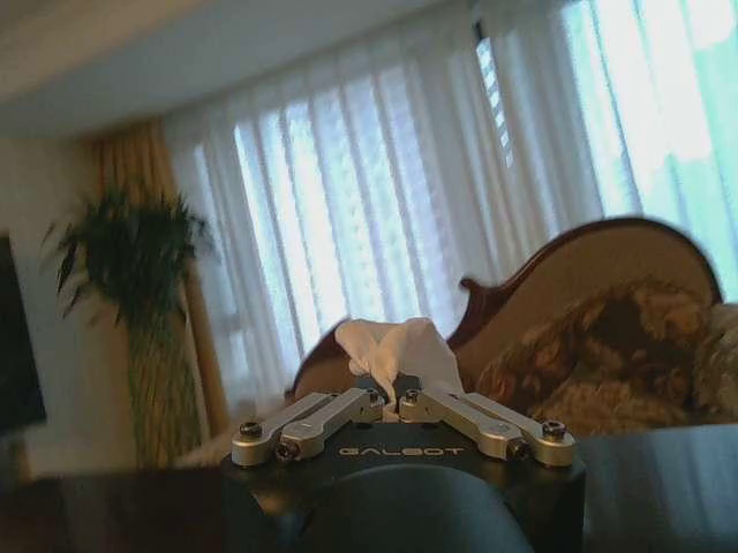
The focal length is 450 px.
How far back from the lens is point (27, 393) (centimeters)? 211.4 cm.
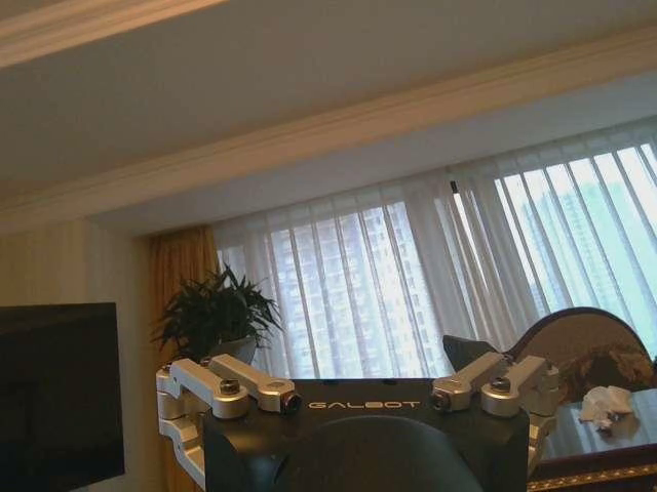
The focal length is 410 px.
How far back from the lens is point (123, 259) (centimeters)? 289.6 cm.
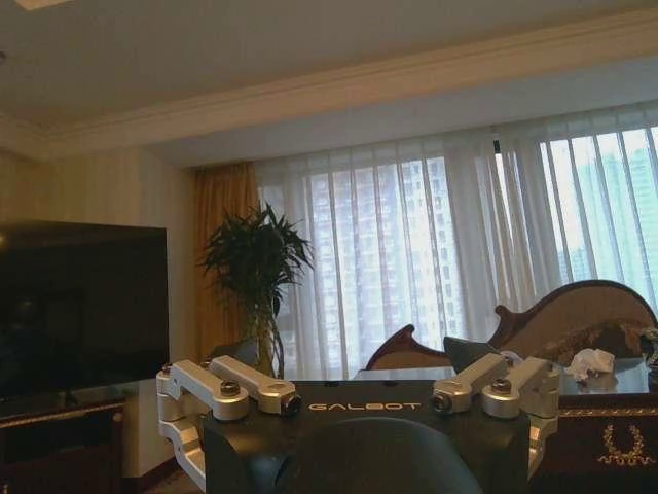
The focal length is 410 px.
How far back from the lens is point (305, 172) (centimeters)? 344.0 cm.
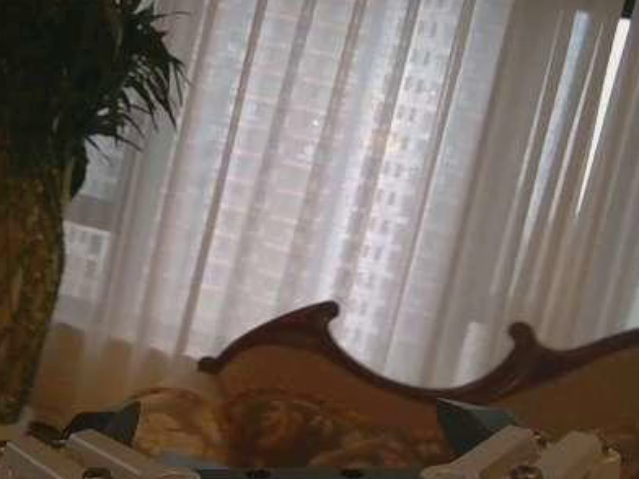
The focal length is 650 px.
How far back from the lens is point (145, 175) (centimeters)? 255.5 cm.
